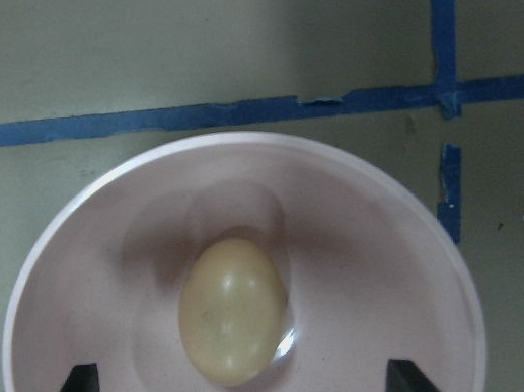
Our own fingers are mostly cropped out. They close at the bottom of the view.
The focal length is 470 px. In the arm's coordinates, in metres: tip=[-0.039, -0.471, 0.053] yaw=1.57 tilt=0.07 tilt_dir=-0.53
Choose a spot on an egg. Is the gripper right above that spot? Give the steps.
Egg: at (234, 296)
Spot straight below the gripper: (236, 349)
Gap right in the picture: about -0.001 m
Gap up in the picture: about 0.020 m
Picture right, in the arm's axes = (cos(yaw), sin(yaw)) = (cos(1.57), sin(1.57)) = (0.001, 1.000)
Picture up, in the arm's axes = (-sin(yaw), cos(yaw)) = (-1.000, 0.001)
Move = gap right * picture right + gap up * picture up = -0.001 * (0.001, 1.000) + 0.020 * (-1.000, 0.001) = (-0.020, -0.001) m
Goal = tip + move = (-0.039, -0.471) + (-0.020, -0.001) = (-0.059, -0.472) m
Length of the move = sqrt((-0.020)^2 + (-0.001)^2) = 0.02002 m
Lined up (within 0.02 m)? 0.02002 >= 0.02, so no
